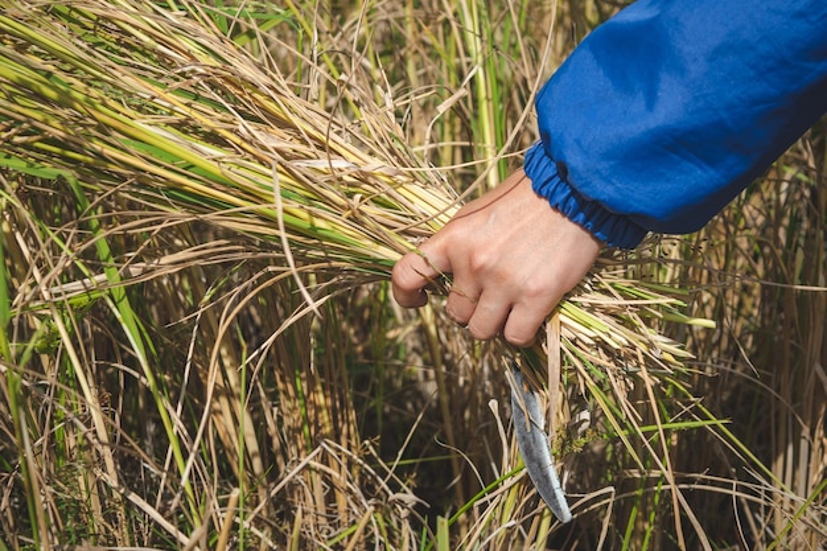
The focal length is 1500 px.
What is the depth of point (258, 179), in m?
0.88
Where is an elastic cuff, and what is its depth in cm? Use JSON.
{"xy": [579, 204], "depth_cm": 82.6}
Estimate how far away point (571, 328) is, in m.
0.88
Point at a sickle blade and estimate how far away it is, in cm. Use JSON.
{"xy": [537, 445], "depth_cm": 89.2}
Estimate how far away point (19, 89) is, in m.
0.87
